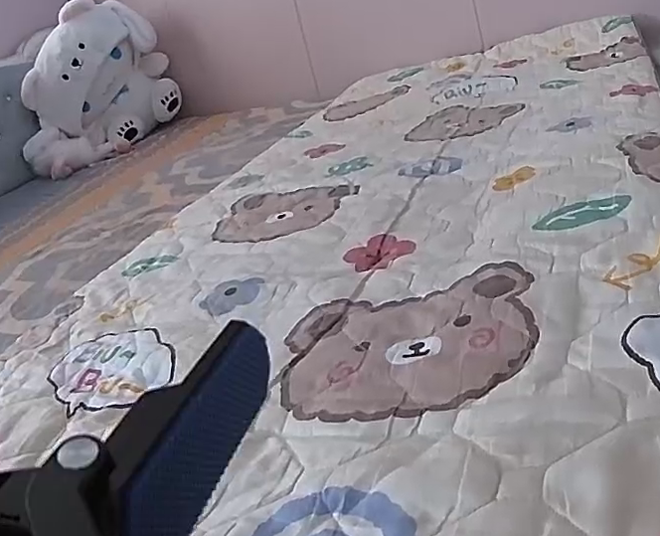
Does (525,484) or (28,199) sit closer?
(525,484)

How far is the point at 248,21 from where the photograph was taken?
2011 millimetres

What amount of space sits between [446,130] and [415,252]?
49.0cm

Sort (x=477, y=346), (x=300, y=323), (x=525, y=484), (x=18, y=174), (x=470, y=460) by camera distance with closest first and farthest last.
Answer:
(x=525, y=484) → (x=470, y=460) → (x=477, y=346) → (x=300, y=323) → (x=18, y=174)

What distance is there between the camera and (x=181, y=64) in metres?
2.253

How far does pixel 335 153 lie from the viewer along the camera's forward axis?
47.03 inches

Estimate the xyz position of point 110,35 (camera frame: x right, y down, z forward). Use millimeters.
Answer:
(-852, -782, 2039)

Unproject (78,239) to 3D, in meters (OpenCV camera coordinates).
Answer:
(-0.562, -0.037, 1.270)

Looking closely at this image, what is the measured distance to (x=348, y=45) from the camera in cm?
187.3

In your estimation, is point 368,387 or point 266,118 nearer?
point 368,387

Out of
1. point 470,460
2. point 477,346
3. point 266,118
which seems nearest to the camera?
point 470,460

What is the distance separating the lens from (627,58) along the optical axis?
3.748ft

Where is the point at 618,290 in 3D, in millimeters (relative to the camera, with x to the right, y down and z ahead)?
(232, 24, 459)

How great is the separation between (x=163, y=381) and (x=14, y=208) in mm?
1544

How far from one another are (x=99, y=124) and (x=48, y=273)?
4.038 ft

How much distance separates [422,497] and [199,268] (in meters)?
0.553

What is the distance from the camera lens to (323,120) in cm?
151.6

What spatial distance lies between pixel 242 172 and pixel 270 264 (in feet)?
1.854

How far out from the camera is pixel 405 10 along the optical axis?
1723 millimetres

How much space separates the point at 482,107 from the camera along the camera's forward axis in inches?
45.50

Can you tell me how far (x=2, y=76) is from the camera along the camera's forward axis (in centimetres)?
201.7

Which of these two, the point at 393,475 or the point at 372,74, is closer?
the point at 393,475

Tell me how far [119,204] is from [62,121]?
0.870 metres
